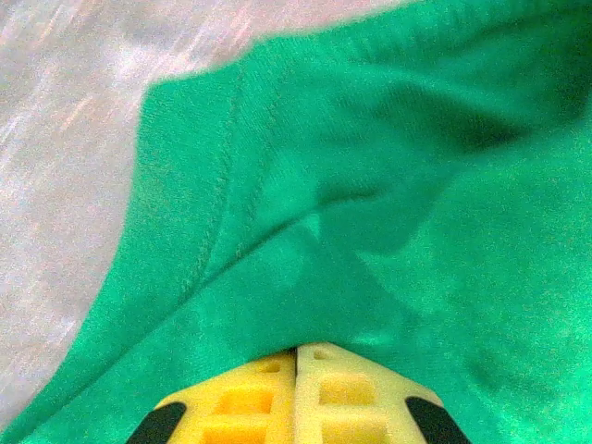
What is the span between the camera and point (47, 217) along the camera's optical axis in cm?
8.8

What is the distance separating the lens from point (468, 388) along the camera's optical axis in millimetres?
90

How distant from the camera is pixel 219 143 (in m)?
0.087

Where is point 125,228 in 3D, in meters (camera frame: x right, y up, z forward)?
(-0.041, -0.001, 0.089)

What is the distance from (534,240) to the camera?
0.084 meters

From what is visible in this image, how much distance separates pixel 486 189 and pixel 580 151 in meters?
0.022

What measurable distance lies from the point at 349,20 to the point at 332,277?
5.9cm

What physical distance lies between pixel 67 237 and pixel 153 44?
0.051 metres

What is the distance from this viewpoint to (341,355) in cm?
8.2

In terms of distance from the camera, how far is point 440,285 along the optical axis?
8.7 centimetres

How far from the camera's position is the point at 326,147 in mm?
87

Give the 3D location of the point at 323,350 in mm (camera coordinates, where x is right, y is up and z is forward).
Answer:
(7, -30, 85)

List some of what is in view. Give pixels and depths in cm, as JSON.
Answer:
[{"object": "green t-shirt", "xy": [397, 241], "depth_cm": 8.6}]

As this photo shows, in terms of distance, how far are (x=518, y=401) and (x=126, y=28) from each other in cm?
12.9

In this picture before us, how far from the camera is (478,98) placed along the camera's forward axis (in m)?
0.084
